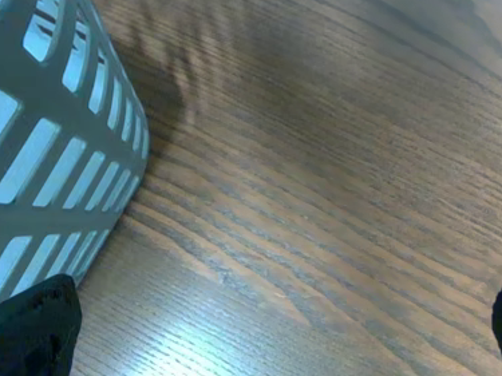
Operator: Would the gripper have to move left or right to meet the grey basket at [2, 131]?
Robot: Left.
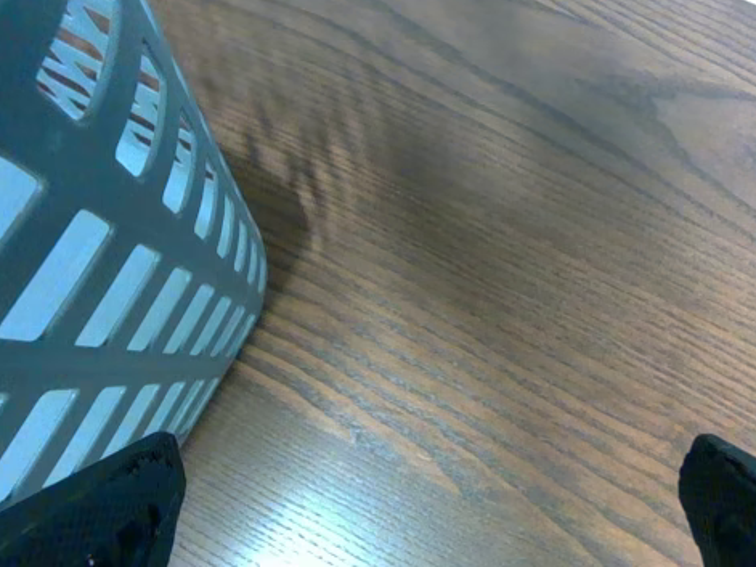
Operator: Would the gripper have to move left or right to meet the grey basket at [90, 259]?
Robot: Left.
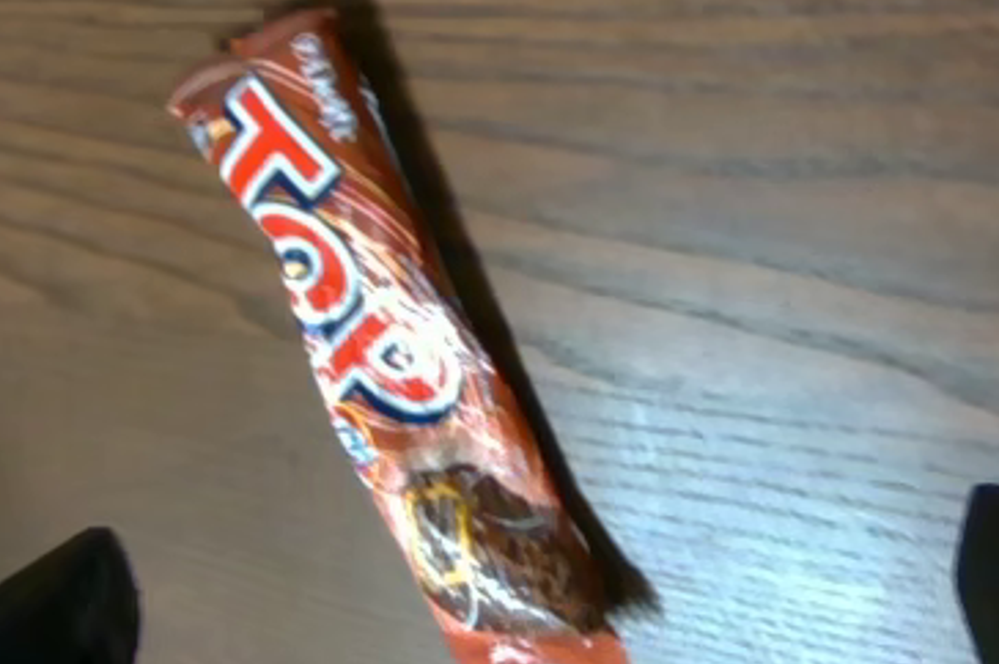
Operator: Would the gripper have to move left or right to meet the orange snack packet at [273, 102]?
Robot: Left.
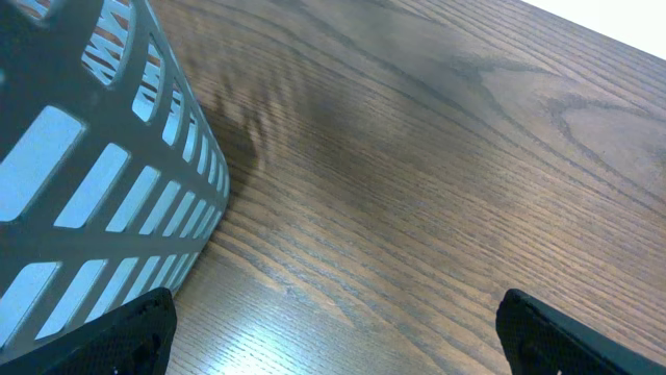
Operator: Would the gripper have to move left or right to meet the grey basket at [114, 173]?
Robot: Left.
